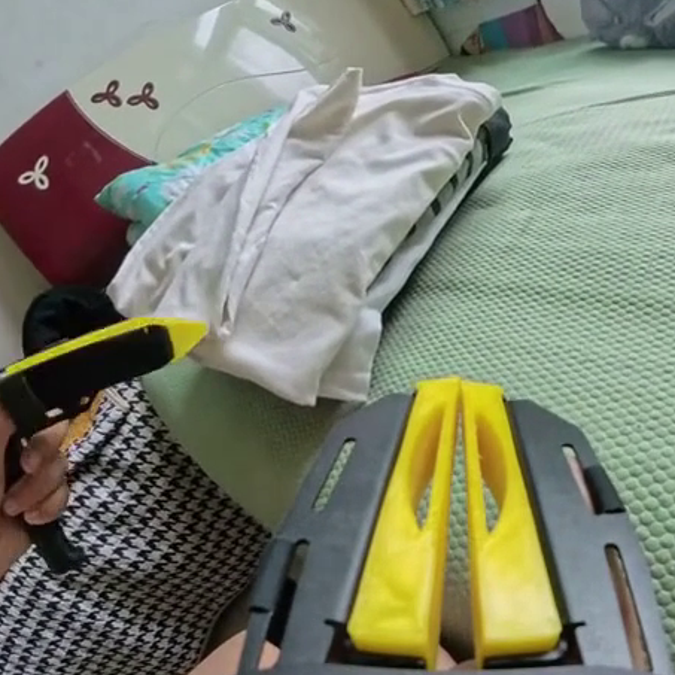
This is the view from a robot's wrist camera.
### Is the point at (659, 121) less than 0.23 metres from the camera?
no

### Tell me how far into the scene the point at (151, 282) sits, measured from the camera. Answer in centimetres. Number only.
44.2

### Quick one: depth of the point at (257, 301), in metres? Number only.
0.365

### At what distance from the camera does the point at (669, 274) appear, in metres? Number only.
0.247

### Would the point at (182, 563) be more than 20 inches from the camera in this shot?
yes

